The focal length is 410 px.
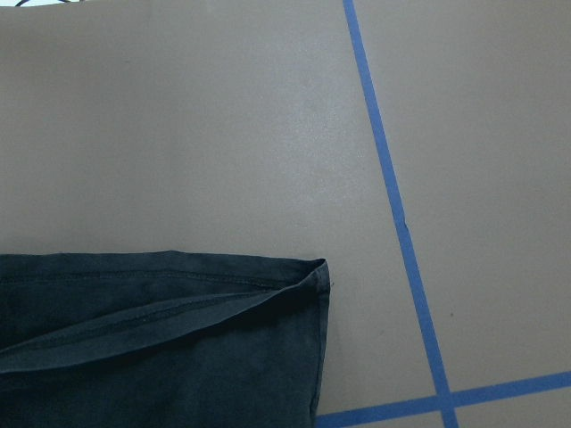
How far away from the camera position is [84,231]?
324mm

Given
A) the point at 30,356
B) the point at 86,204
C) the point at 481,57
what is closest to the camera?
the point at 30,356

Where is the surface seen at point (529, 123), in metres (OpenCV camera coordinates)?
(0.217, -0.080, 0.368)

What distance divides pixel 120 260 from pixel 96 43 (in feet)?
0.701

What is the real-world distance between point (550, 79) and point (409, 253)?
22.5 centimetres

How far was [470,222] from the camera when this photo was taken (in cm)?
33.4

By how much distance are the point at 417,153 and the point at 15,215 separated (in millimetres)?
333

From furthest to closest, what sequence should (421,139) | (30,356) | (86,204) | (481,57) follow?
(481,57), (421,139), (86,204), (30,356)

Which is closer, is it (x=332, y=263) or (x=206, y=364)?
(x=206, y=364)

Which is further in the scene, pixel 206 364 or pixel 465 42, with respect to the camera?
pixel 465 42

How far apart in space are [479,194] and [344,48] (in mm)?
182

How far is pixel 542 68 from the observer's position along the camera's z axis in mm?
389

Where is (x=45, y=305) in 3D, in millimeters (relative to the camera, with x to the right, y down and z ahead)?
(-176, 68, 301)

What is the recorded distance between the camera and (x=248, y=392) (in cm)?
28.6

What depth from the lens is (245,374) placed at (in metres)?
0.290

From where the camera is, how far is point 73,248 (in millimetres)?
320

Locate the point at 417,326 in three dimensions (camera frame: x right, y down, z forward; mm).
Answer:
(97, 85, 305)

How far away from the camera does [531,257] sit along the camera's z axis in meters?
0.326

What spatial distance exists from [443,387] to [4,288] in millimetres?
327

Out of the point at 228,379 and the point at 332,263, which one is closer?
the point at 228,379

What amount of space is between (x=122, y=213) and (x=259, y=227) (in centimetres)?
11.0

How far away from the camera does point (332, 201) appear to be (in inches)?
13.30

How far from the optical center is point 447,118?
367 millimetres
